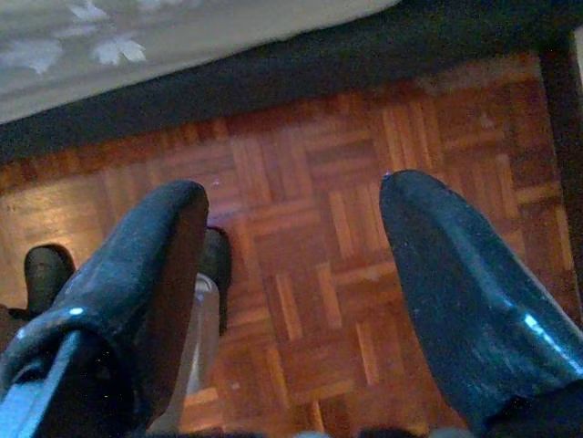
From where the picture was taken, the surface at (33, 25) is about 26 centimetres away.
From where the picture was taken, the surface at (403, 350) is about 70 centimetres away.
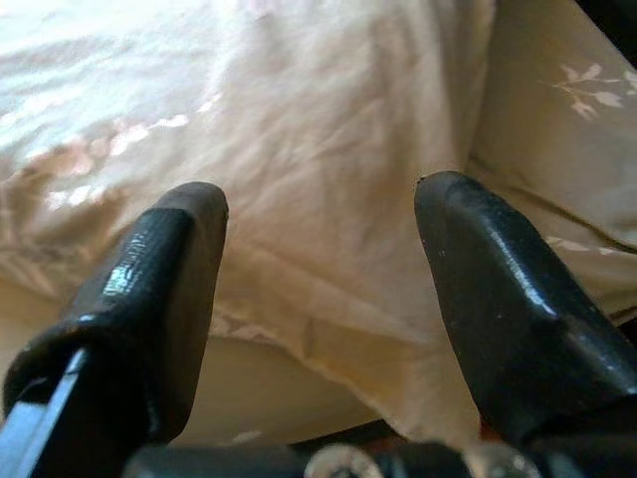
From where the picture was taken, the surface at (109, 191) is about 18 centimetres away.
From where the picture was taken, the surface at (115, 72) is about 22 centimetres away.
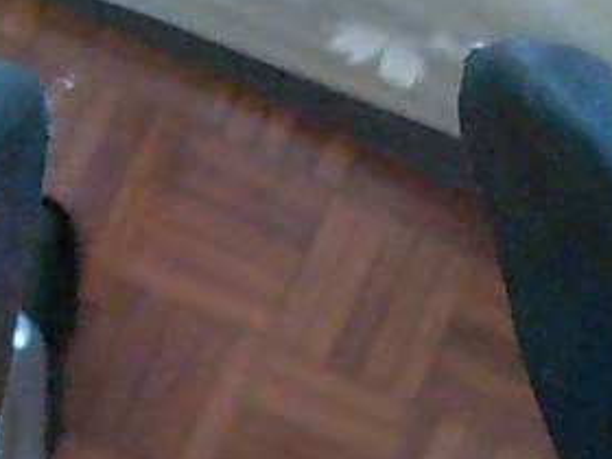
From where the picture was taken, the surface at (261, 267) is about 69 centimetres away.
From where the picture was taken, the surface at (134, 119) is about 65 centimetres away.
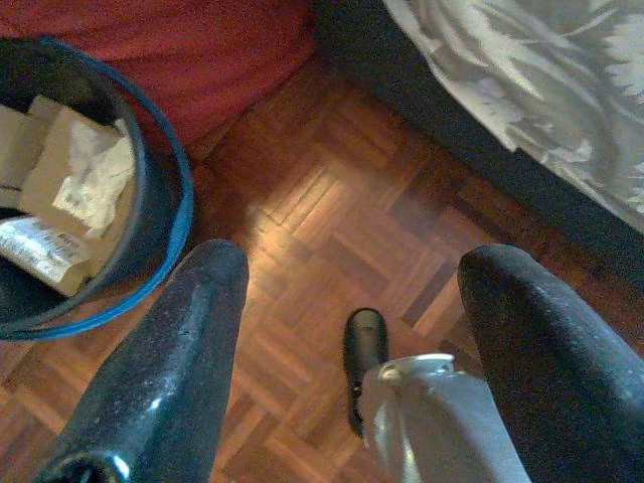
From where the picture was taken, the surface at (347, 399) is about 65 centimetres away.
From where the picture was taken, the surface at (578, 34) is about 33 centimetres away.
